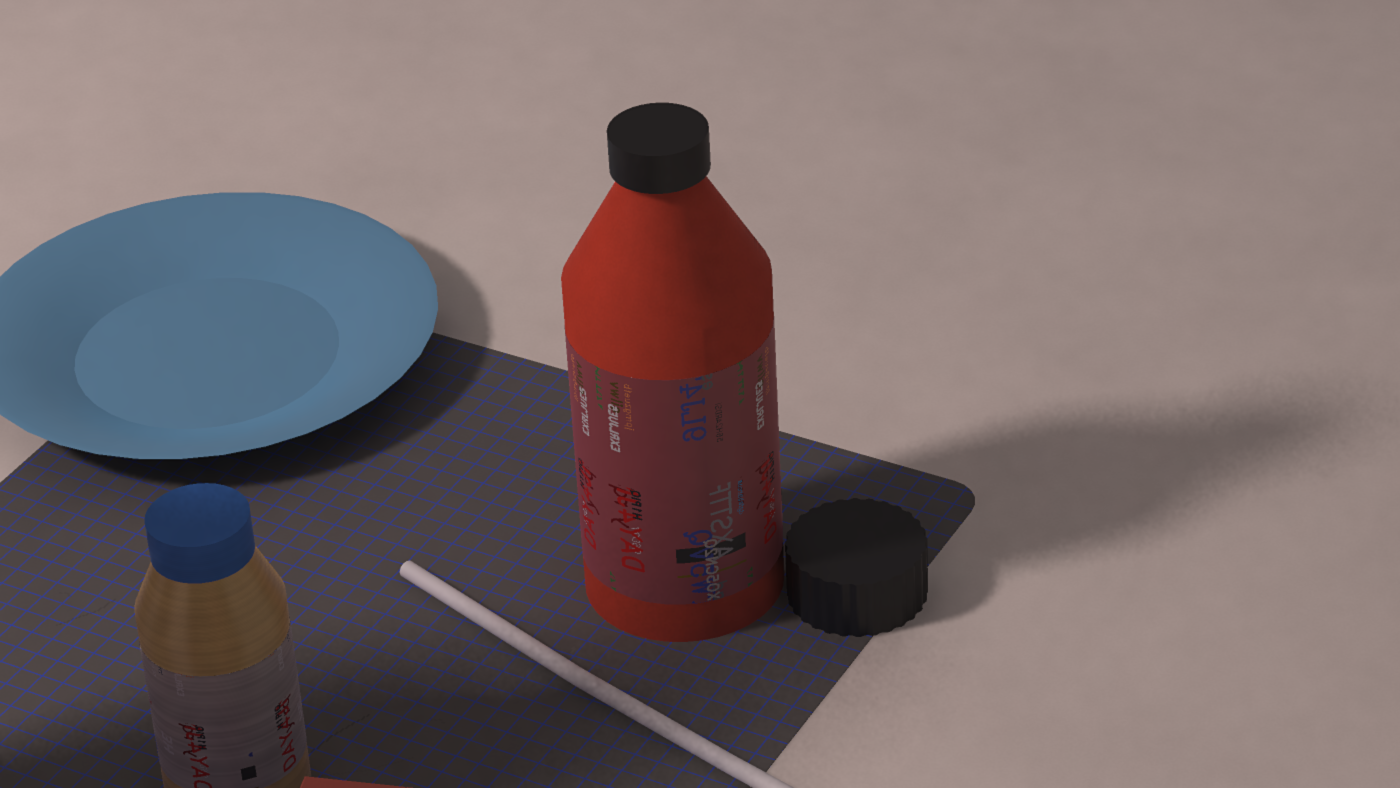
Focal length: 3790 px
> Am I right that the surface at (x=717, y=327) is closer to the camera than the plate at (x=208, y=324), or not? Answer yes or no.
yes
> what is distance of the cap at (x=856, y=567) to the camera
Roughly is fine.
1.17 m
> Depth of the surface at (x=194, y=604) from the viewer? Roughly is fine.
1.07 m
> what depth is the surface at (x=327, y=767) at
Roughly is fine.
1.14 m
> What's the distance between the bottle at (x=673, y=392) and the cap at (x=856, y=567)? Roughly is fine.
0.09 m
